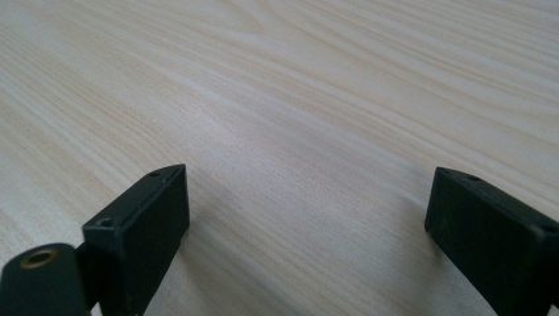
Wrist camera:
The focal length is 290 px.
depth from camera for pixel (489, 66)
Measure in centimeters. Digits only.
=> 14.0
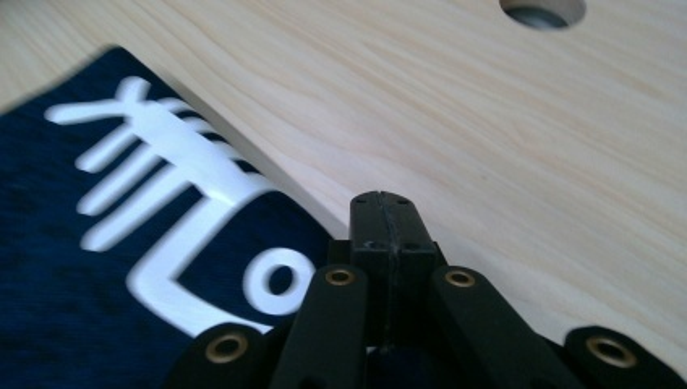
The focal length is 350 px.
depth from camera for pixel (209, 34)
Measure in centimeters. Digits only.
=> 20.9
